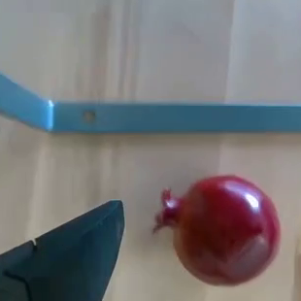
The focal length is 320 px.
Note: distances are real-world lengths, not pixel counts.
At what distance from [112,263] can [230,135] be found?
0.090m

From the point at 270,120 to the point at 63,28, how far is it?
0.116 metres

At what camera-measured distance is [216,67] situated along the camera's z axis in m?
0.163

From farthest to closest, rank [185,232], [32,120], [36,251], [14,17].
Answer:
1. [14,17]
2. [32,120]
3. [185,232]
4. [36,251]

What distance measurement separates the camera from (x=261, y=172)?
0.156m

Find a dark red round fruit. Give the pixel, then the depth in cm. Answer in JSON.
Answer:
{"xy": [223, 228], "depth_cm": 11.7}

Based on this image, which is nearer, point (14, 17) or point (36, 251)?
point (36, 251)

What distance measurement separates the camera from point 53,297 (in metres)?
0.070

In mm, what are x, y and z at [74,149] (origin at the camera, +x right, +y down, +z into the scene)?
(-37, -1, 166)

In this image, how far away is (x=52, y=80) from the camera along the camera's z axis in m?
0.170

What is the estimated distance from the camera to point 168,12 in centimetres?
16.8

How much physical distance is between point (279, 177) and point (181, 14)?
100mm

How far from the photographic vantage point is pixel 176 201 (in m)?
0.133

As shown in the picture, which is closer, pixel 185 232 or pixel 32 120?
pixel 185 232

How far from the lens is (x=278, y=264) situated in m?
0.151

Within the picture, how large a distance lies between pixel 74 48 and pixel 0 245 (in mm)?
103

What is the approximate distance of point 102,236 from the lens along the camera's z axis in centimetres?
9.1

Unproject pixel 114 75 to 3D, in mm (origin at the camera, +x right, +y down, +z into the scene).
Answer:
(-18, -38, 167)
